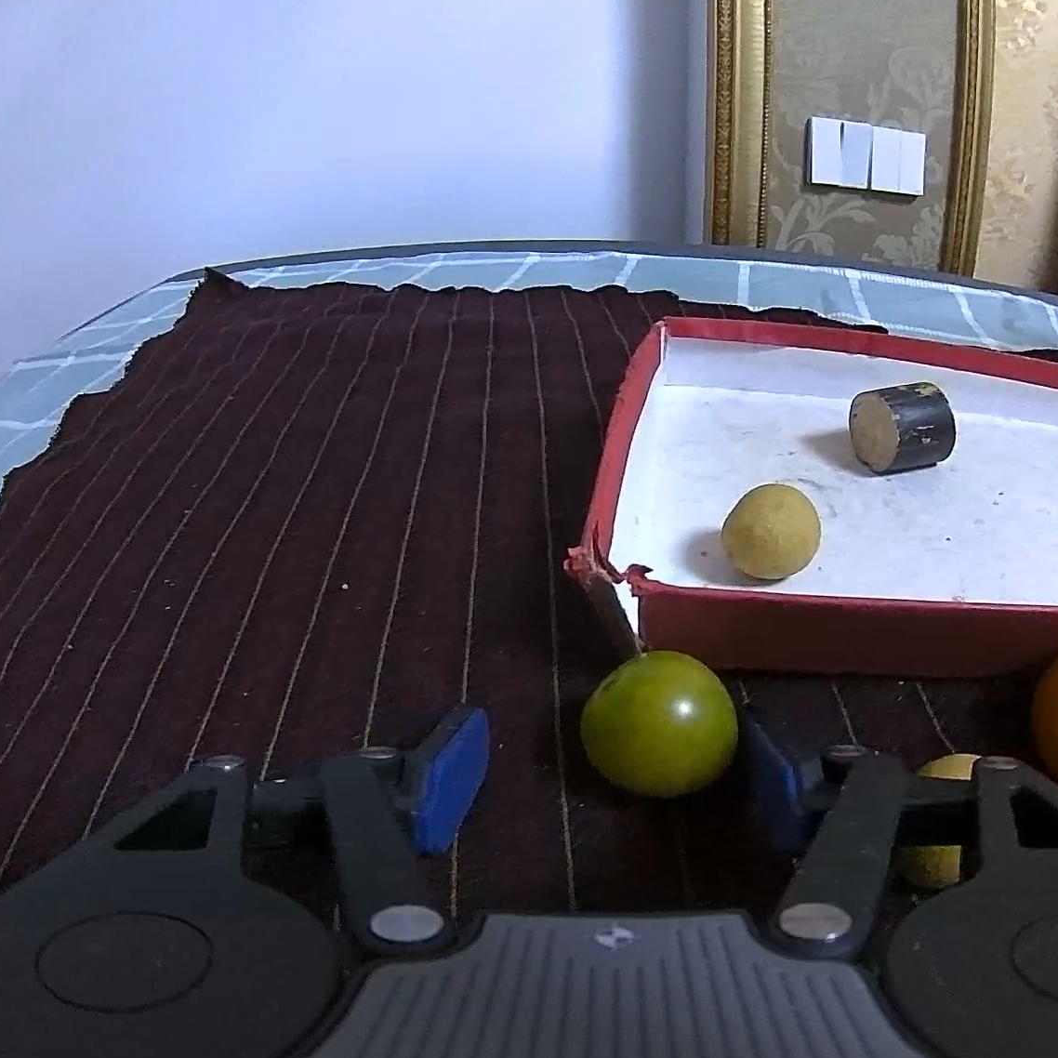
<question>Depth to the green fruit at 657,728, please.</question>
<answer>13.7 centimeters</answer>
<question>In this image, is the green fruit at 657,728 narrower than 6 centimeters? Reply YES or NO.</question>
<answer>YES</answer>
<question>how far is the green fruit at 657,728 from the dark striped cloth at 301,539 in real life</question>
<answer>15.9 centimeters</answer>
